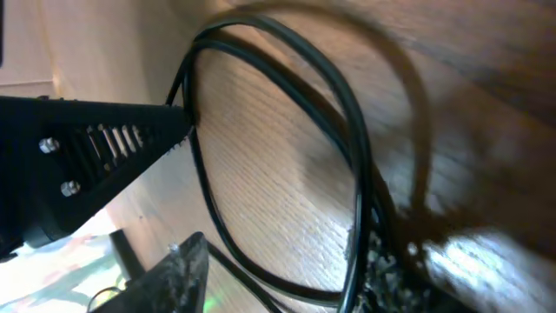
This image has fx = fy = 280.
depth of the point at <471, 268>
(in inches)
Looks like 2.6 inches.
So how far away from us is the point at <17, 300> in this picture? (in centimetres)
85.4 centimetres or so.
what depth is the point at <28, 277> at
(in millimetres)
Roughly 844 millimetres from the viewpoint.
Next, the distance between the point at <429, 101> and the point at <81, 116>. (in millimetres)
Around 140 millimetres, point to point.
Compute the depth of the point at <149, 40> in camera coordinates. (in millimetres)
Around 168 millimetres.
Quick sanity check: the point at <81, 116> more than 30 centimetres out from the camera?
No
